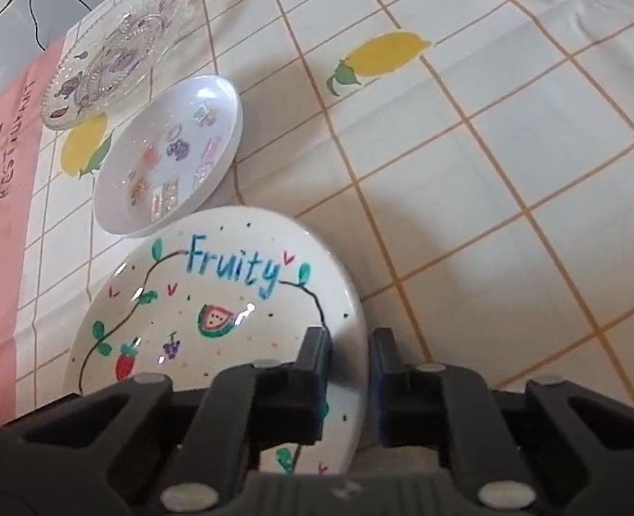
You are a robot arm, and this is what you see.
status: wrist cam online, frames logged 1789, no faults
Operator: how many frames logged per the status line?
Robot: 1789 frames
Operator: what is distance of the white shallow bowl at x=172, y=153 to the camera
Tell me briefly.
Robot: 27.2 cm from the camera.
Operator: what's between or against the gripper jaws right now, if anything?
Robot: rim of a white painted plate
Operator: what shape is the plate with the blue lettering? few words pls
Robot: round
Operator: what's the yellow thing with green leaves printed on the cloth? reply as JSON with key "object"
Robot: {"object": "lemon"}
